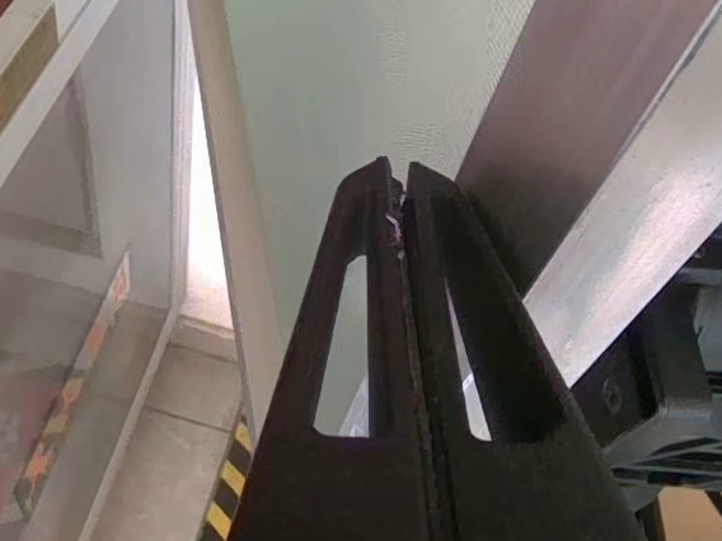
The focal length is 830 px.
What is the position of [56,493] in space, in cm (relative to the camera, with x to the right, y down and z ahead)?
(-32.6, 23.6, 88.6)

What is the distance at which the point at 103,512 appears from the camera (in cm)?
123.6

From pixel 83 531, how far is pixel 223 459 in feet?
1.032

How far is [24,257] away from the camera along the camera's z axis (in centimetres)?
60.1

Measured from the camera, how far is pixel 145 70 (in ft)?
2.455

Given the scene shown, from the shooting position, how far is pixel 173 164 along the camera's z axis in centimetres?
96.6

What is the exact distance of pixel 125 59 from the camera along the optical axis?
68.4 centimetres

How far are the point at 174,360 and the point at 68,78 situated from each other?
855mm

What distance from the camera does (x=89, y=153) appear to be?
2.205 feet

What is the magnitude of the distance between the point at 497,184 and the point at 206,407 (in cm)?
129.3

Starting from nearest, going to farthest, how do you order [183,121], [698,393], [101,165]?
[698,393] < [101,165] < [183,121]

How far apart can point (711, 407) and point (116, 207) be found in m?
0.652

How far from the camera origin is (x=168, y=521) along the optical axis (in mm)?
1260

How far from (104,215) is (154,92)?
0.130 m

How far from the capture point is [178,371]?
1.382 metres

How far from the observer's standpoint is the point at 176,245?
3.613 ft

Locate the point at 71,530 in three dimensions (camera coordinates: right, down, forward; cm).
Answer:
(-34.6, 30.8, 99.2)

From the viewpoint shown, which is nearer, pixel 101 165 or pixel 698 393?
pixel 698 393

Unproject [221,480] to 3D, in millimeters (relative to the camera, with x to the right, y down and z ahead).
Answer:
(-222, 328, 1321)

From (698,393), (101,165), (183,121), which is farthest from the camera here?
(183,121)

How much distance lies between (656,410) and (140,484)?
114.3 centimetres
